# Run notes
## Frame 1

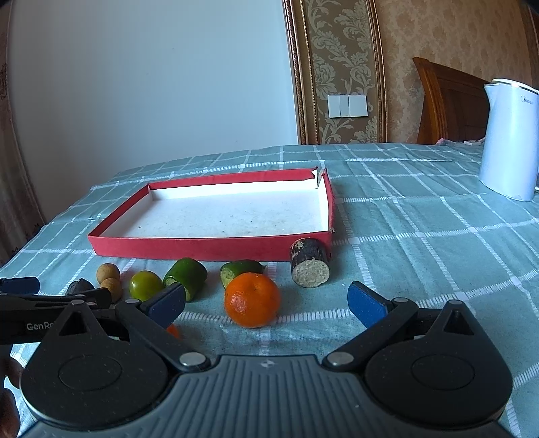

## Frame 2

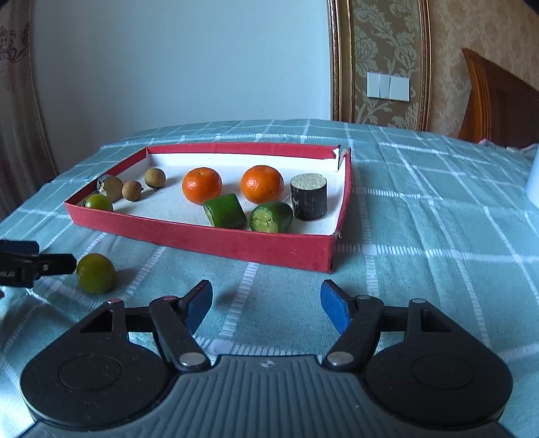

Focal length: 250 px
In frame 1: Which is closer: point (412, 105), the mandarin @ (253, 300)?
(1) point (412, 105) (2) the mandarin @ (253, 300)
2
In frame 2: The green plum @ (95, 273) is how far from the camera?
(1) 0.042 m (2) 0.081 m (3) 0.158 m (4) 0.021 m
3
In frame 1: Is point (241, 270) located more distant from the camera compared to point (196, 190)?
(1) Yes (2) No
2
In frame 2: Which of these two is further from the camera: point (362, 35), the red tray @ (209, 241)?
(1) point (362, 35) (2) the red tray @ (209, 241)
1
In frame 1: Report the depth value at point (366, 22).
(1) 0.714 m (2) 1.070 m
1
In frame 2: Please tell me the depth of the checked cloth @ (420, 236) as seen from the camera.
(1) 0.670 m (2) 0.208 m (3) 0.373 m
2
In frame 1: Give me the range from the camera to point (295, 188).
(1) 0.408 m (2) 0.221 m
1
